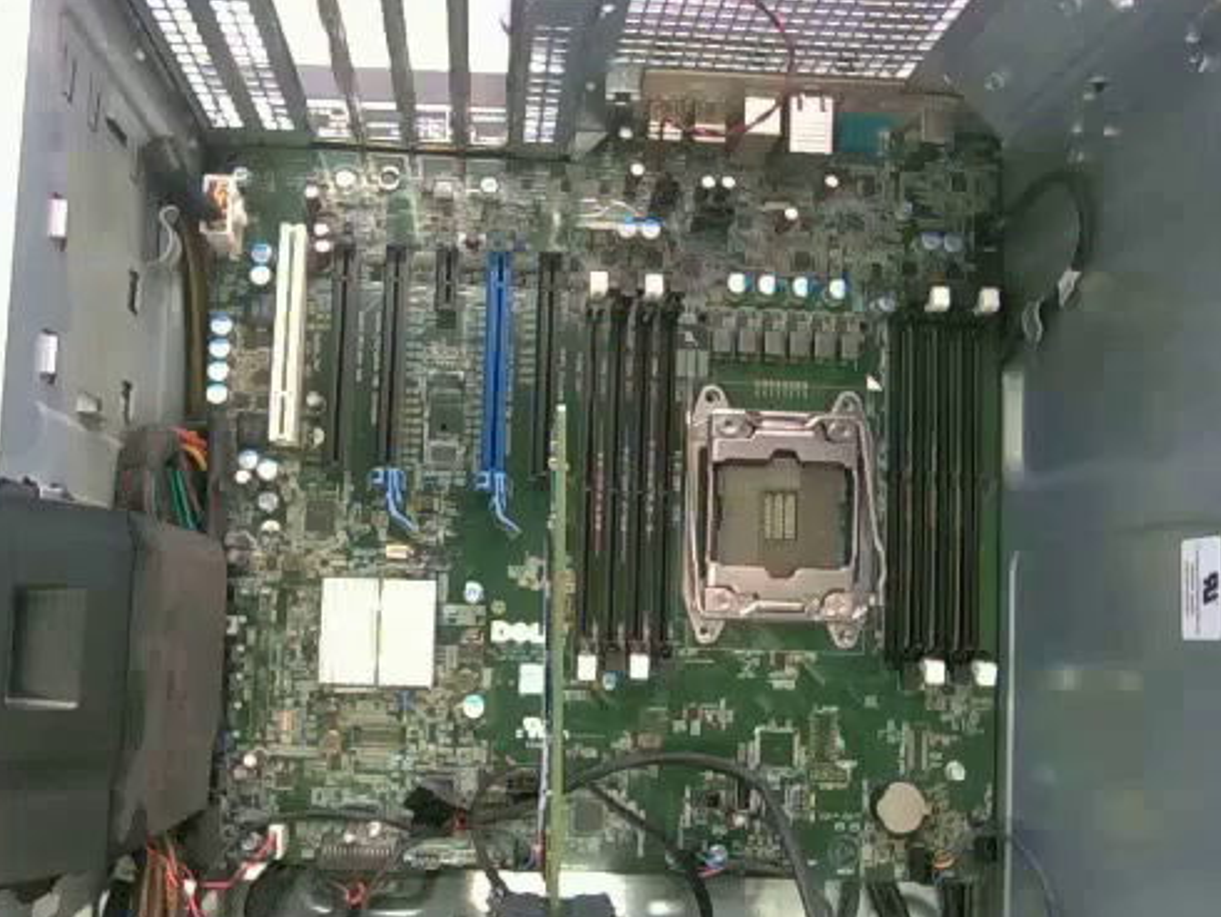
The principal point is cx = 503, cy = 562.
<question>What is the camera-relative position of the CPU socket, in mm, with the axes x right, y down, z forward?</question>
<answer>(113, -9, 392)</answer>
